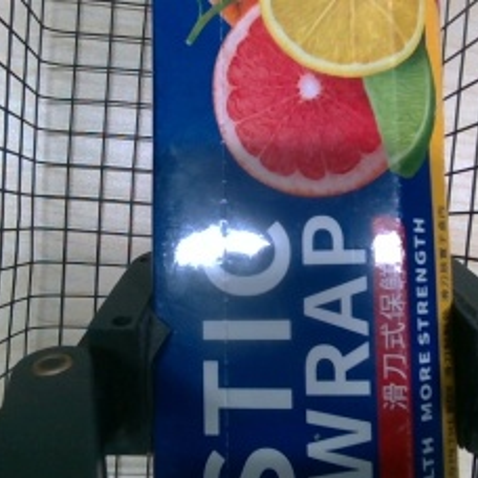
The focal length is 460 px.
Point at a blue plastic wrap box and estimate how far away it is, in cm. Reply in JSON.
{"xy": [296, 315], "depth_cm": 6.4}
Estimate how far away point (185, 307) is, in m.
0.065
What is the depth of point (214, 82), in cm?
6.5
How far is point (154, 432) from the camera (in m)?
0.065
